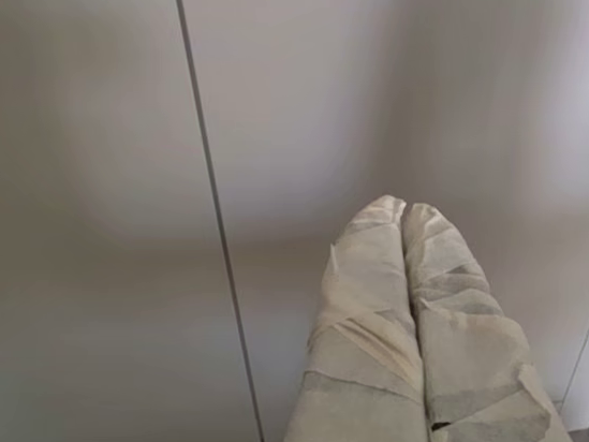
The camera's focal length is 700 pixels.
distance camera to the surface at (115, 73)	57 centimetres
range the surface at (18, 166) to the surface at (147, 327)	24 centimetres
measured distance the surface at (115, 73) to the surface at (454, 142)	31 centimetres
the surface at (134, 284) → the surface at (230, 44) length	28 centimetres
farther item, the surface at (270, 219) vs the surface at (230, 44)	The surface at (270, 219)
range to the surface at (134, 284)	73 centimetres
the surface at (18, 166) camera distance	61 centimetres
